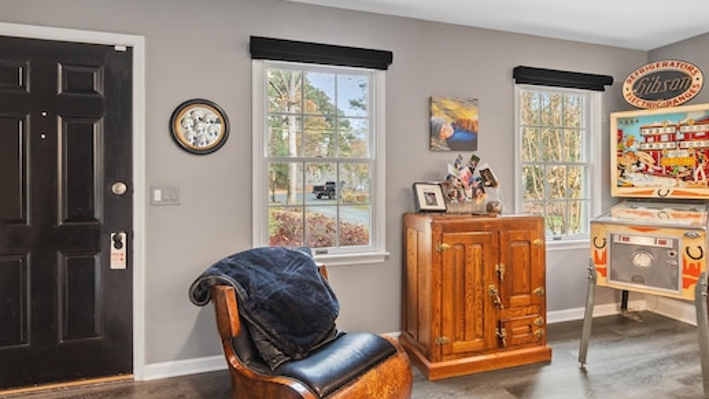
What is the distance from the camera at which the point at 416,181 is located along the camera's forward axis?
3.39m

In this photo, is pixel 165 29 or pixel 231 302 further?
pixel 165 29

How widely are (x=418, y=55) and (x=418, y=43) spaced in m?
0.10

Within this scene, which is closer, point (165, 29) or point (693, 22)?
point (165, 29)

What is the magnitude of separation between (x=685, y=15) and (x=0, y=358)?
5.34 metres

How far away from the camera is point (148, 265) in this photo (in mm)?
2851

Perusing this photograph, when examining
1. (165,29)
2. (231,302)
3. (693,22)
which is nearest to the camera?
(231,302)

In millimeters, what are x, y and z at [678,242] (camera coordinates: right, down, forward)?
(2026, 264, 2582)

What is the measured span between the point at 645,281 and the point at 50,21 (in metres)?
4.12

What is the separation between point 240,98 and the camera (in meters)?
2.96

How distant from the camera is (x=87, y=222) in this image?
9.01ft

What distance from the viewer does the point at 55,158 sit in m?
2.68

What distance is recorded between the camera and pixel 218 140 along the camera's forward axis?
2.92m

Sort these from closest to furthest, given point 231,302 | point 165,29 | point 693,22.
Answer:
point 231,302
point 165,29
point 693,22

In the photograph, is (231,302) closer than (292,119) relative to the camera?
Yes

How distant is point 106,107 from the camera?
274cm

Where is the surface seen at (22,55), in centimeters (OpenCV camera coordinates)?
(-200, -87, 259)

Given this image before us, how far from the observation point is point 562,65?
12.3 feet

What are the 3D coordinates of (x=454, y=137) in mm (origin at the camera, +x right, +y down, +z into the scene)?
(830, -513, 3441)

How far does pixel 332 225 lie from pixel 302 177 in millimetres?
440

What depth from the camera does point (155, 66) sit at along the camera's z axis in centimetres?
280

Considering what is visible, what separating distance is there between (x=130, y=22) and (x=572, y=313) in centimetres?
427

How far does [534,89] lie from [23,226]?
3979mm
